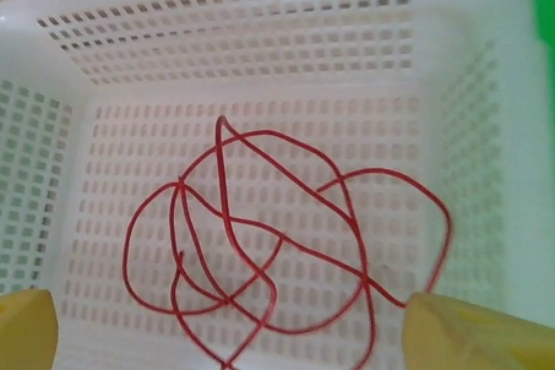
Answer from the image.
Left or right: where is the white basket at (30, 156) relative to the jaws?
Going by the photo, left.
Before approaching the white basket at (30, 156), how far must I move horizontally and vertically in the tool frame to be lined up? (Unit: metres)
Go 0.151 meters left and 0.101 meters down.
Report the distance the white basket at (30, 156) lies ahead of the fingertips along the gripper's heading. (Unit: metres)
Approx. 0.253 meters.
